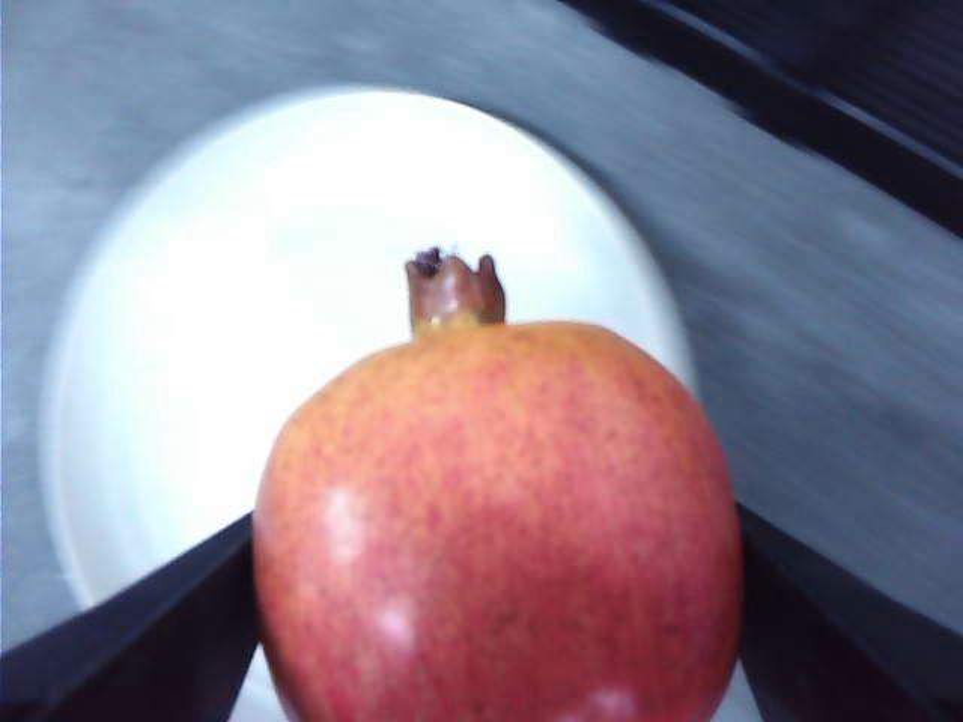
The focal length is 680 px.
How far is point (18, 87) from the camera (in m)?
0.28
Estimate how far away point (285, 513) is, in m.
0.09
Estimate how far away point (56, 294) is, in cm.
25.7
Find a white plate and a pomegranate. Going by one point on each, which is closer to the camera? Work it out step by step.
White plate: at (246, 277), depth: about 23.8 cm
Pomegranate: at (497, 527), depth: about 7.6 cm
Compare the depths: 7.6 < 23.8
Answer: pomegranate
